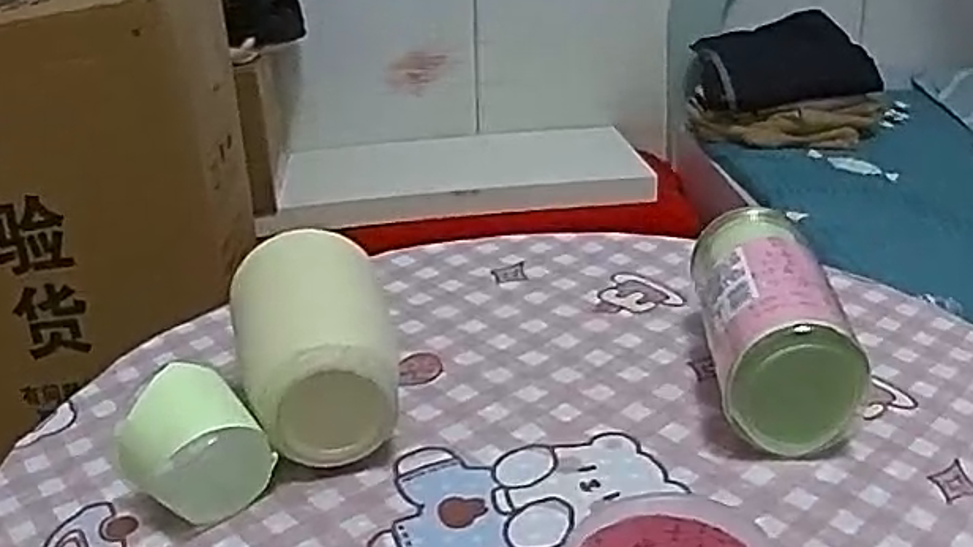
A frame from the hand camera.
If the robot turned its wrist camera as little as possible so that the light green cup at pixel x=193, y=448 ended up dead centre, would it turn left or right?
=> left
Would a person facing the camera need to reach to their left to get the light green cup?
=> no
